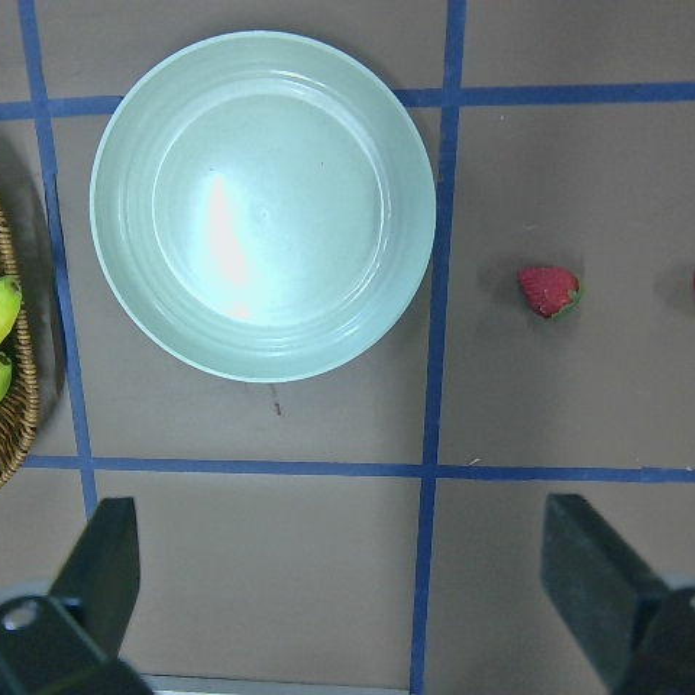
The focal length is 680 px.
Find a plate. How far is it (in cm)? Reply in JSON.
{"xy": [261, 184], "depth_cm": 39.9}
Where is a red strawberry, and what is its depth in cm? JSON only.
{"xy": [550, 288], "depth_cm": 38.5}
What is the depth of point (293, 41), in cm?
35.5
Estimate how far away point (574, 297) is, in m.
0.39
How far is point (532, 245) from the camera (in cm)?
40.4
